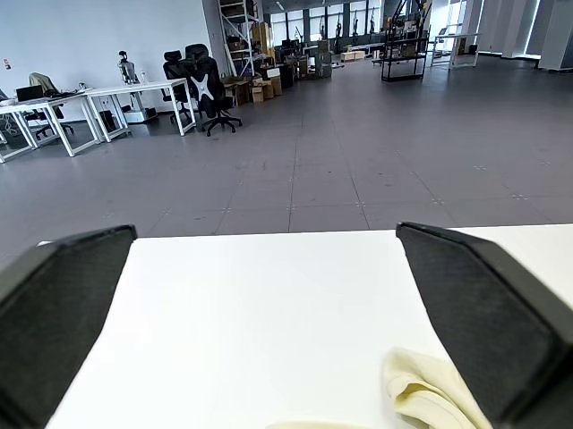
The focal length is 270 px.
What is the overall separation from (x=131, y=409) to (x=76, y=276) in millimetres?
287

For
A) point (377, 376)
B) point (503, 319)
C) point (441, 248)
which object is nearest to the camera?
point (503, 319)

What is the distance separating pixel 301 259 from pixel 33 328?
1.287 ft

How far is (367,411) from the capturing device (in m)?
0.24

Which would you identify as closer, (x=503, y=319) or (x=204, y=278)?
(x=503, y=319)

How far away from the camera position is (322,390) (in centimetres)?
26.8

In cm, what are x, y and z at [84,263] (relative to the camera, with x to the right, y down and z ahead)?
(-5.4, 0.9, 7.2)

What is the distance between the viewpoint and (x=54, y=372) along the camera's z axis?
5.8 cm

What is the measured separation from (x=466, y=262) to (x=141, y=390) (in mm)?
343

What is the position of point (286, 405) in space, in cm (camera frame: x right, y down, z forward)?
(-0.1, 17.1, 26.0)

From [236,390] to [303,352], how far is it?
0.08 metres

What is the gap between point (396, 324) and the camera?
0.32 meters

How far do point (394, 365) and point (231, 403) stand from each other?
166 millimetres

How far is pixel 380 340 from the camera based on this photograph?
304mm

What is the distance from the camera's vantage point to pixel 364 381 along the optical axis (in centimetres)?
26.8

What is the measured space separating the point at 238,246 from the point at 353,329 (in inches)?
9.80

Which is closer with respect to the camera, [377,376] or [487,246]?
[487,246]

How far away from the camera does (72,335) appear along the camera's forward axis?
0.216 feet

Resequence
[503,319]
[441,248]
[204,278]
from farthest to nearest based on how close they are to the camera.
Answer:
[204,278], [441,248], [503,319]

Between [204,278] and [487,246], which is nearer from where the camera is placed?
[487,246]

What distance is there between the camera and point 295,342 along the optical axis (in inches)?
12.45

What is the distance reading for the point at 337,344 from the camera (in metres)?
0.31

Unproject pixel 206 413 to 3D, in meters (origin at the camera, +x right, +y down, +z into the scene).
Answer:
(-0.078, 0.180, 0.263)
